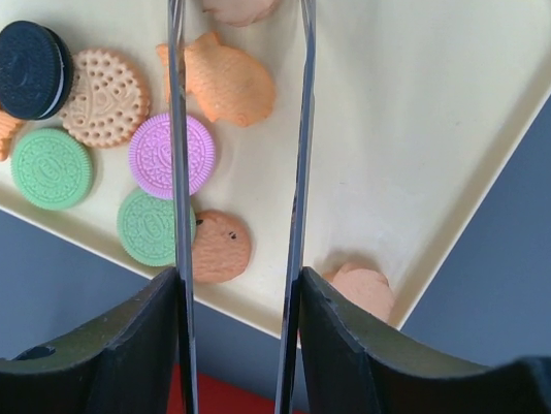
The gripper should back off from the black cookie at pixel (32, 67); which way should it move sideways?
right
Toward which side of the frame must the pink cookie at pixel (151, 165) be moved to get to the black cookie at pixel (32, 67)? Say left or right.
left
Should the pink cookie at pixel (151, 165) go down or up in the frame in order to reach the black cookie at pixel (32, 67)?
up
